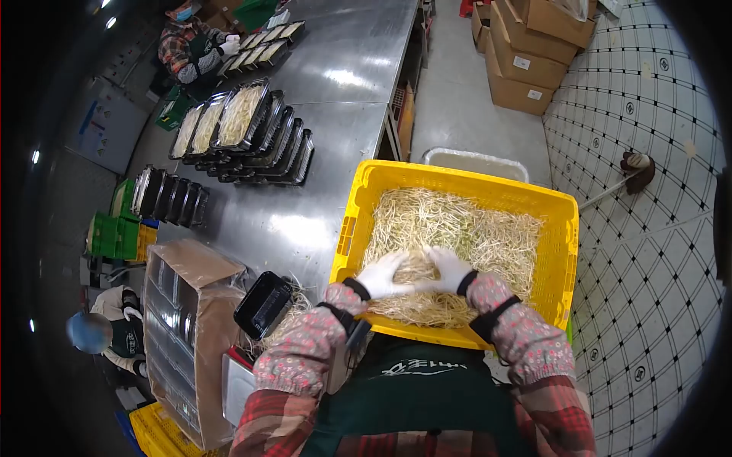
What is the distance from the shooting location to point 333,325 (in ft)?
1.28

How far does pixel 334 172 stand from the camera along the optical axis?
2.208 ft

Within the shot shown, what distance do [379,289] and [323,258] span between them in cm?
20.3

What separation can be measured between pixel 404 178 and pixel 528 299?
524mm

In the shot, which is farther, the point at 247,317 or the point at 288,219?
the point at 288,219

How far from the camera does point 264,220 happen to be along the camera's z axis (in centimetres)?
69.2

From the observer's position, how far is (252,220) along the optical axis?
0.70 metres

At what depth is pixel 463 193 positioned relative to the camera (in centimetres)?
62.3

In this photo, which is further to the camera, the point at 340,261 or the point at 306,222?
the point at 306,222

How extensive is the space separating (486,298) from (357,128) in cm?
59.5

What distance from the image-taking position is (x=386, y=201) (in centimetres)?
70.1

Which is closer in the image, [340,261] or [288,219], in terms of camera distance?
[340,261]

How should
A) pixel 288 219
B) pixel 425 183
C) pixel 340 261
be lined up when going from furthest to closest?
1. pixel 288 219
2. pixel 425 183
3. pixel 340 261

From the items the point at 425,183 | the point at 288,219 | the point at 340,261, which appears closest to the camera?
the point at 340,261

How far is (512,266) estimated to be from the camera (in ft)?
1.99

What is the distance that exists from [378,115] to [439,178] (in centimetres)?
29.5

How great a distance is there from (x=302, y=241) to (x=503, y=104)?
1.76 m

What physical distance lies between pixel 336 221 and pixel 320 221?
0.161 ft

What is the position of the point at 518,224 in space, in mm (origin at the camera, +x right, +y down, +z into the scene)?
(439, -6, 625)

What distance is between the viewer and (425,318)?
509 mm

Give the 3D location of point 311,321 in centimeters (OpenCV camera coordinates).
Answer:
(-11.3, 17.0, 38.3)

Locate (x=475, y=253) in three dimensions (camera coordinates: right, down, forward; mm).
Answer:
(300, 84, 652)

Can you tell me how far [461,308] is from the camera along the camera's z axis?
1.752ft
